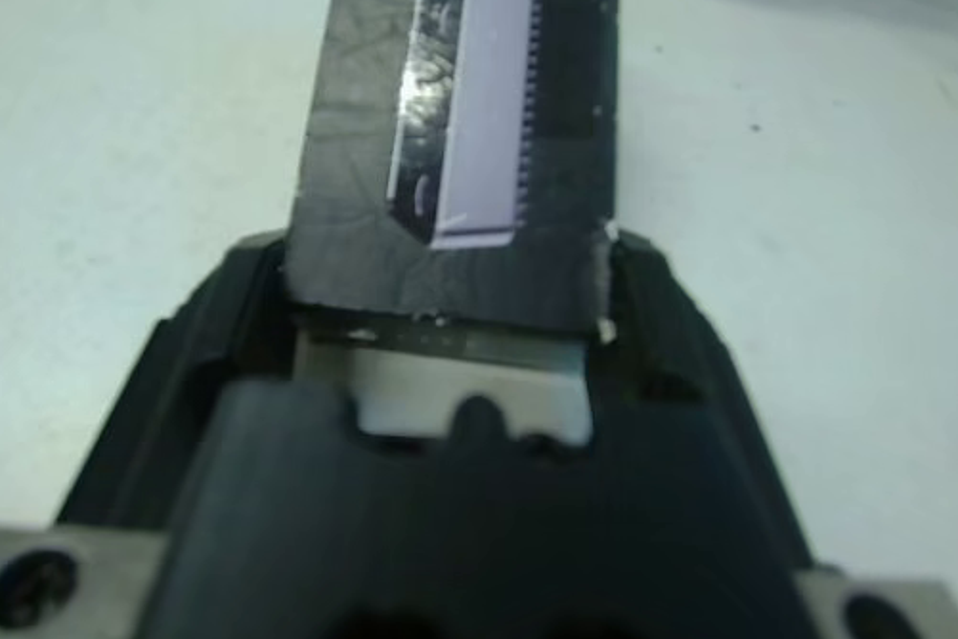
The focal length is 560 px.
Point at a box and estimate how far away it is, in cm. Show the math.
Pixel: (456, 188)
Endpoints: (320, 64), (614, 83)
Apparent size = √((614 - 320)² + (83 - 64)²) = 295 px
Physical size ≈ 5.6 cm
Distance = focal length × physical size / apparent size = 560 × 5.6 / 295 = 10.6 cm
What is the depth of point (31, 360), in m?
0.108
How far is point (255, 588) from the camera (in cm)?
4.2
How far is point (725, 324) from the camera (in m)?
0.139
